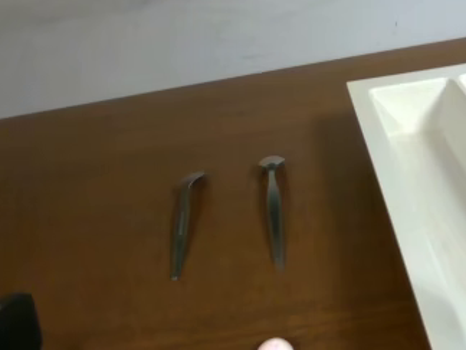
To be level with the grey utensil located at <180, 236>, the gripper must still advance 230 millimeters.
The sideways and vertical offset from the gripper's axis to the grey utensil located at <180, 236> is 66 millimeters left and 152 millimeters down.
